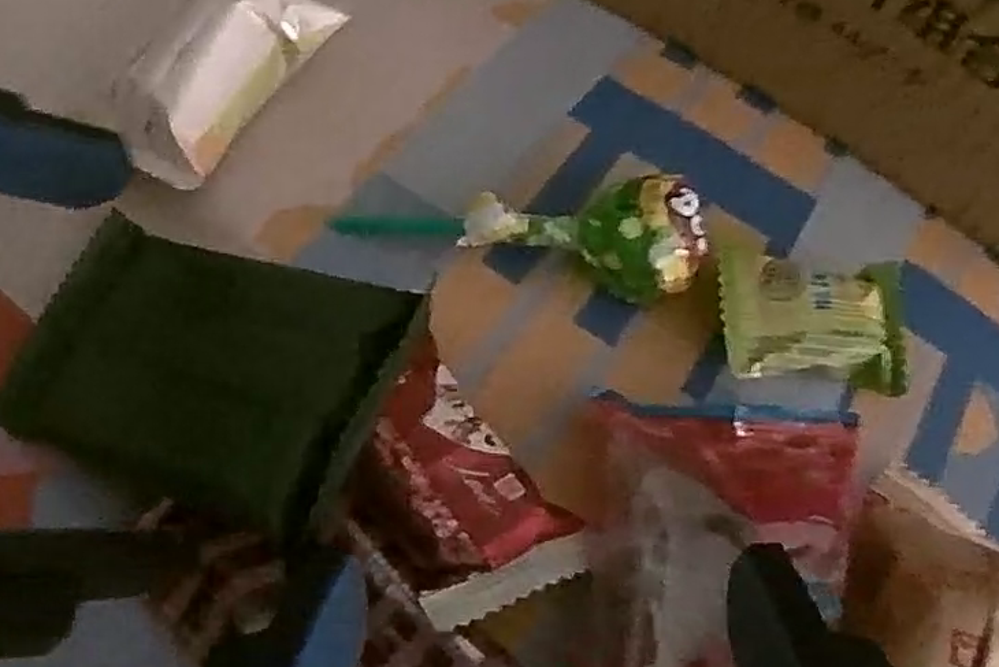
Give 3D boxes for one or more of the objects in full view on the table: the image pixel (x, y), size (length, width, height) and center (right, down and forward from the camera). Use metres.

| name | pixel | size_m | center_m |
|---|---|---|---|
| green lollipop | [645, 238] | [0.046, 0.019, 0.023] | [0.017, -0.021, 0.169] |

